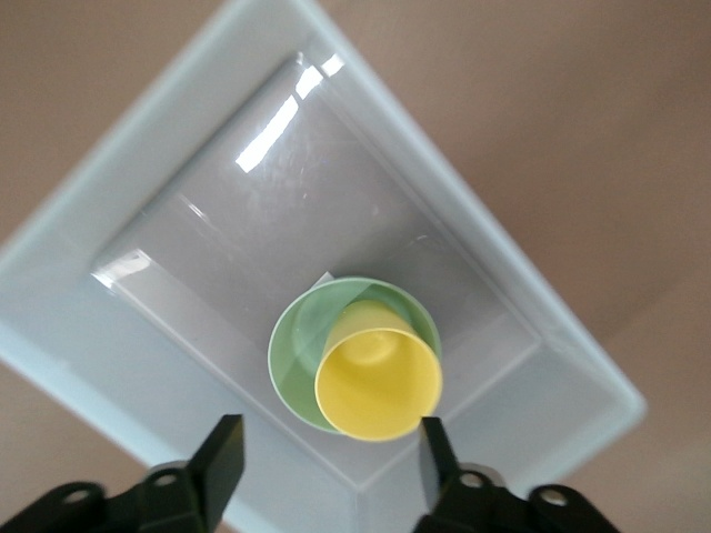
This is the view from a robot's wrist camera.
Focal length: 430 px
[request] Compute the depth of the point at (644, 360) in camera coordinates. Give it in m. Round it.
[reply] 0.37m
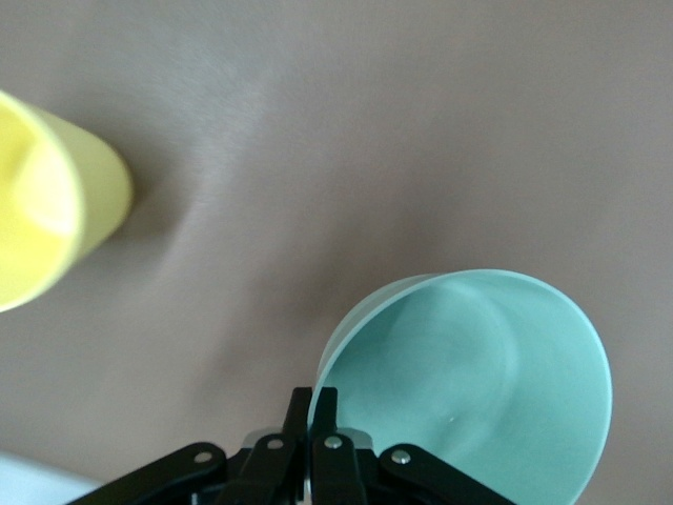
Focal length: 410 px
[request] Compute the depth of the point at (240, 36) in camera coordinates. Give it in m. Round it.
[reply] 0.19m
